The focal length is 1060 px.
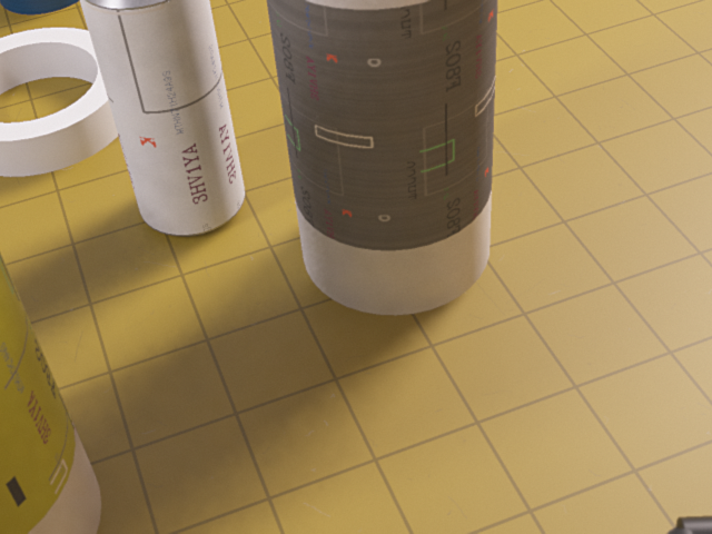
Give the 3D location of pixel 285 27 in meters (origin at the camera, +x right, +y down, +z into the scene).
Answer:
(-0.026, -0.087, 0.385)

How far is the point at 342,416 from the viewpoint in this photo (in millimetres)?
432

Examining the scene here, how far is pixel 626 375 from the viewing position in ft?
1.437

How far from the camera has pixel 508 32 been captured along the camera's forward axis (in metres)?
0.620

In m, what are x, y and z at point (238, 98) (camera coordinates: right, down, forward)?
(-0.066, -0.095, 0.593)

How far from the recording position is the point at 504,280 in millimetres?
480

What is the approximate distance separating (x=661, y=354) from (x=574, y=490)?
0.078 meters

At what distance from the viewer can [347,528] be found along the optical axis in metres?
0.396

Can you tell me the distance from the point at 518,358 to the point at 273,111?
21.5cm

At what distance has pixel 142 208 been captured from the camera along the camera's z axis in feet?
1.671

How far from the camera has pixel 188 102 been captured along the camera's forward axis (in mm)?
458

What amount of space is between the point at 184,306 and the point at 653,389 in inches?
8.17

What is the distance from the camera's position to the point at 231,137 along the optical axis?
496 mm

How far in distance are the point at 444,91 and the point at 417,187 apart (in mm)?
44

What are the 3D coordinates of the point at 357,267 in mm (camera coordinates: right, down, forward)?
(1, 0, 453)

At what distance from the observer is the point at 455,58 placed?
0.384 m
